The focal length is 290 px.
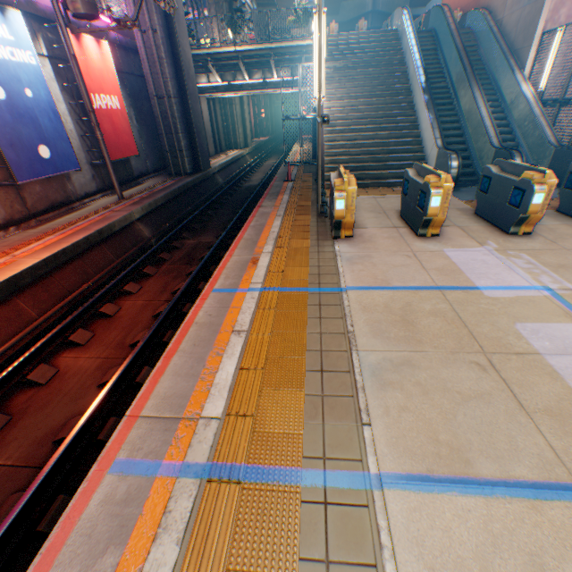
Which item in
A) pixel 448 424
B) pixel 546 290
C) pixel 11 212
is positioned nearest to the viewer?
pixel 448 424

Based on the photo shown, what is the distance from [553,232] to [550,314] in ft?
12.3

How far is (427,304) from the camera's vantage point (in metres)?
4.41

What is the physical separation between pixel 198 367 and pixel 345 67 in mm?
16240

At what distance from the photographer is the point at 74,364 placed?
5.50 m

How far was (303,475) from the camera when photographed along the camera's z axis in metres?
2.44

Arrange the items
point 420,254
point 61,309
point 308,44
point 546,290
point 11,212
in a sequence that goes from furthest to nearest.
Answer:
1. point 308,44
2. point 11,212
3. point 61,309
4. point 420,254
5. point 546,290

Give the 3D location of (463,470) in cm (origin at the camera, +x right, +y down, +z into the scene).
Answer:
(148, 154, 238)

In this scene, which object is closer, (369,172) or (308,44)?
(369,172)

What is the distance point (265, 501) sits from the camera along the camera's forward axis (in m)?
2.28

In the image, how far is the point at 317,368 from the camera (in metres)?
3.46

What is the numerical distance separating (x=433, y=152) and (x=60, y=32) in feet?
45.0

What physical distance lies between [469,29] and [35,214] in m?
21.8

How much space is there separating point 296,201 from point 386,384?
8.09 meters

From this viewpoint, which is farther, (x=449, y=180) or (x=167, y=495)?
(x=449, y=180)

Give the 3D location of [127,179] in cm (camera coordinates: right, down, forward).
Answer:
(-791, -532, 1426)

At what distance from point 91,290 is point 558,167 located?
606 inches

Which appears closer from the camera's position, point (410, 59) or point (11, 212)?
point (11, 212)

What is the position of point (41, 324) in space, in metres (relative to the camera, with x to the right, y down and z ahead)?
(-5.43, 0.86, 6.35)

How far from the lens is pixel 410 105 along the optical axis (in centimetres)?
1259

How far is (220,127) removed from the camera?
25.7 metres

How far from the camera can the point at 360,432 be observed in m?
2.74

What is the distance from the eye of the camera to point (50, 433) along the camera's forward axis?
427 centimetres
